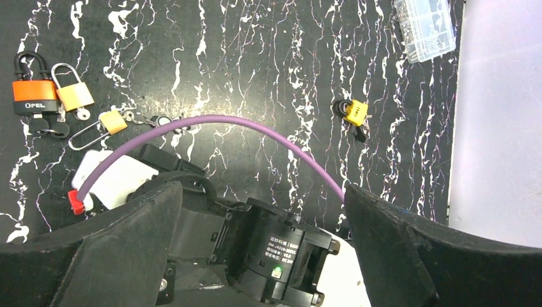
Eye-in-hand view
Operator: How long do you think the brass padlock located at x=73, y=94 is?
Robot: 8cm
Operator: Out of the yellow padlock located at x=356, y=112 and the brass padlock located at x=73, y=94, which one is the farther away?
Robot: The yellow padlock
Operator: Say how far the orange-black padlock located at x=29, y=96 is from the small long-shackled padlock located at x=112, y=121.
Robot: 10cm
